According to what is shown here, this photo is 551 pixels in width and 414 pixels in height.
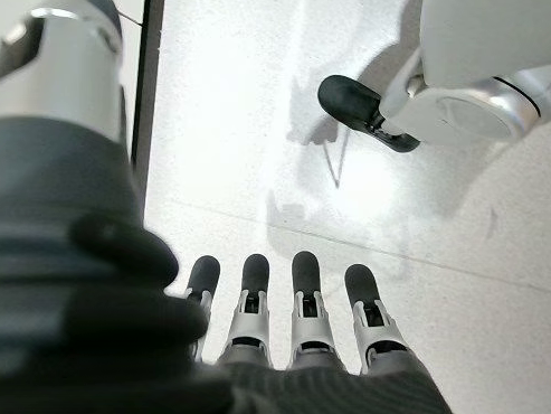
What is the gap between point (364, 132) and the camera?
0.577 meters

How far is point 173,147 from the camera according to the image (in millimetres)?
649

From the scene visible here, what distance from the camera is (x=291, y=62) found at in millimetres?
588

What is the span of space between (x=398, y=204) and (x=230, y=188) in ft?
0.978

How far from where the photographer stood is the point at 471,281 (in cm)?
61.6

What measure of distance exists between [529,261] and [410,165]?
0.802ft

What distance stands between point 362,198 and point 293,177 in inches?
4.97

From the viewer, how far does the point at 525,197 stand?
1.898 ft

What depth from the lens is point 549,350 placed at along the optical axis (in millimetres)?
621

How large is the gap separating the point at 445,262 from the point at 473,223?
3.11 inches

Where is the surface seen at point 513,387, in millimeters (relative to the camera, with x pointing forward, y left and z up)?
(641, -409, -310)

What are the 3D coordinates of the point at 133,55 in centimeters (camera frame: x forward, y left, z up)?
(53.0, 21.6, 23.1)

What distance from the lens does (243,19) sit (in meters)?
0.587

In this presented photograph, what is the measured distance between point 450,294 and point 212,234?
1.429 feet

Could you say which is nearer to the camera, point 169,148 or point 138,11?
point 138,11

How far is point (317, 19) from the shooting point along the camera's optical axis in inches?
22.39

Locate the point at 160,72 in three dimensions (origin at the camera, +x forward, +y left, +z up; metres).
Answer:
(0.623, 0.207, 0.242)

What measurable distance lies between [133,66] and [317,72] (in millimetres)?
292

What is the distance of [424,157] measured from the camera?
1.921 ft
